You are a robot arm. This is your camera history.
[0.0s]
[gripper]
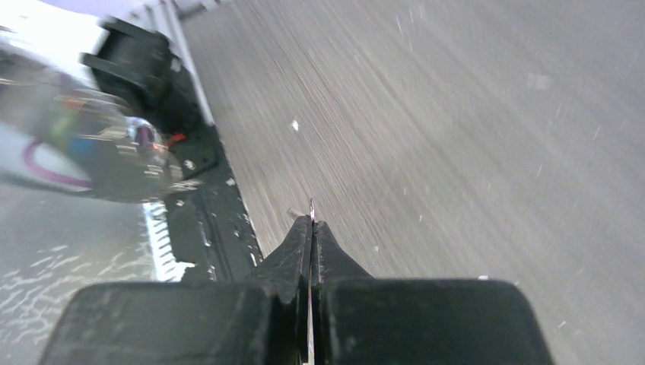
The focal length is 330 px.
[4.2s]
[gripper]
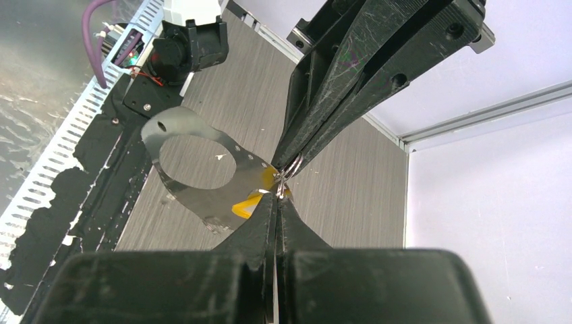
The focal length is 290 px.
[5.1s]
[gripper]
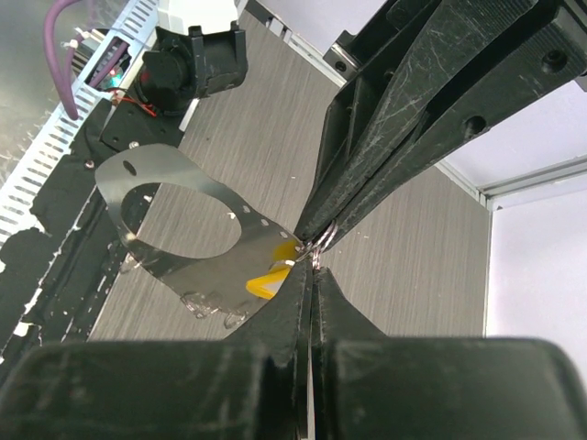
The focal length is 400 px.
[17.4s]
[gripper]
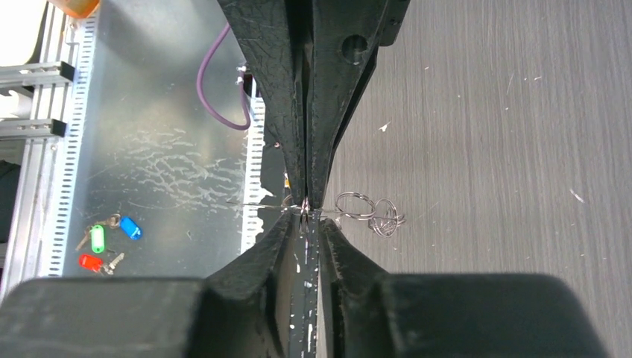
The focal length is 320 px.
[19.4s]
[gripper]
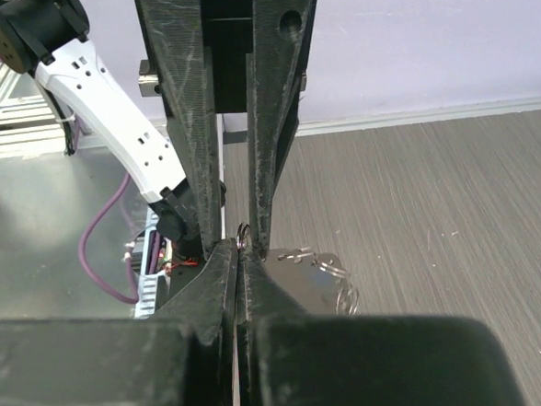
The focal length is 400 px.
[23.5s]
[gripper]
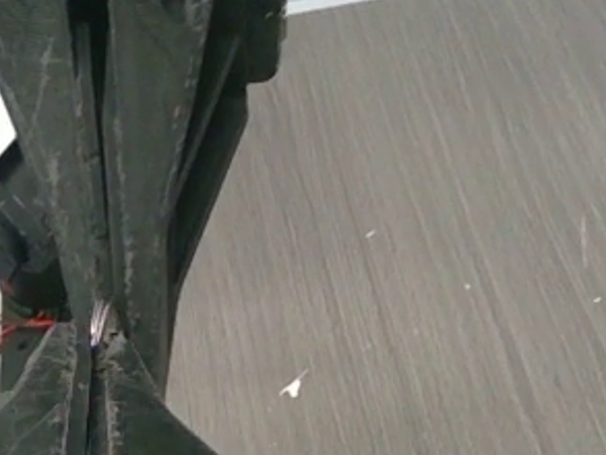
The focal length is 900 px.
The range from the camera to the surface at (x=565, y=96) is 0.68 m.
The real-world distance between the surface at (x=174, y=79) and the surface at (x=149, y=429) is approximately 0.07 m.
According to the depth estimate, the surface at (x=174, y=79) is 0.15 m from the camera.
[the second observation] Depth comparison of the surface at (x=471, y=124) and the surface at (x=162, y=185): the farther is the surface at (x=471, y=124).
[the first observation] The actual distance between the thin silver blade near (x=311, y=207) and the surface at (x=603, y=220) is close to 0.29 m.
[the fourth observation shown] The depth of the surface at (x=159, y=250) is 0.55 m.
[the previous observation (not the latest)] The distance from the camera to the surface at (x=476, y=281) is 0.54 m.
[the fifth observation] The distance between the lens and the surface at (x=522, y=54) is 0.76 m.
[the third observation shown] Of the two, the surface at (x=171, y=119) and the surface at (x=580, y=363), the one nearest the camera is the surface at (x=171, y=119).
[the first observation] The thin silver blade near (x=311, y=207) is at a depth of 0.38 m.
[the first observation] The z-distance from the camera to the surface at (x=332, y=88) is 0.44 m.
